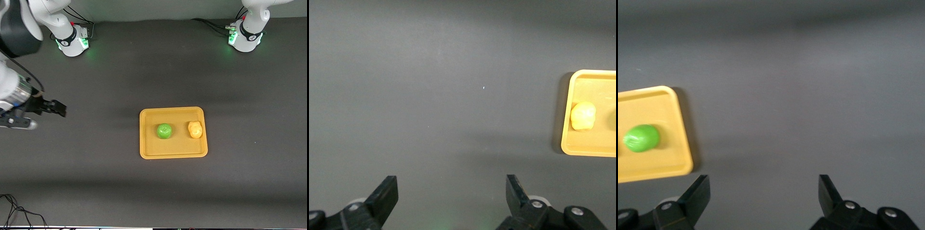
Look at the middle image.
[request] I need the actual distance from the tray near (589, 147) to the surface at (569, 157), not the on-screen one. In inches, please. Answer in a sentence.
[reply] Taking depth into account, the tray near (589, 147) and the surface at (569, 157) are 2.7 inches apart.
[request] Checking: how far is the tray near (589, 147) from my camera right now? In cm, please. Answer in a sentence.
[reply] The depth of the tray near (589, 147) is 60.0 centimetres.
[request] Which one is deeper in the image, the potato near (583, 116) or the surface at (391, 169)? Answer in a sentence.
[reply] From the camera's viewpoint, the farther of the surface at (391, 169) and the potato near (583, 116) is the surface at (391, 169).
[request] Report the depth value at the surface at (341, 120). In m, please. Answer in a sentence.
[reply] From the viewpoint of this photo, the surface at (341, 120) is 0.621 metres away.
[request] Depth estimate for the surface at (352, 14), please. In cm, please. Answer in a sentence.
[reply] Along the camera's viewing axis, the surface at (352, 14) is 56.1 centimetres out.
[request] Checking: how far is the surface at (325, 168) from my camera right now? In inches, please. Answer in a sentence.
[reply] Relative to the camera, the surface at (325, 168) sits at a depth of 25.7 inches.
